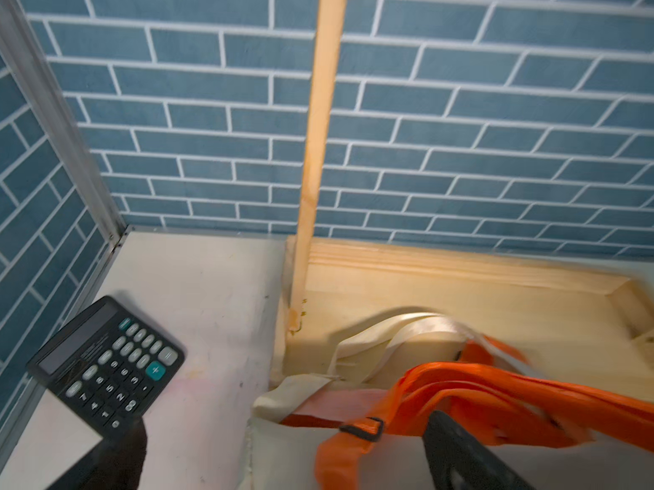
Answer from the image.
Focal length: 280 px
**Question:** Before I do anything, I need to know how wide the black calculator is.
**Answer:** Roughly 15.0 cm.

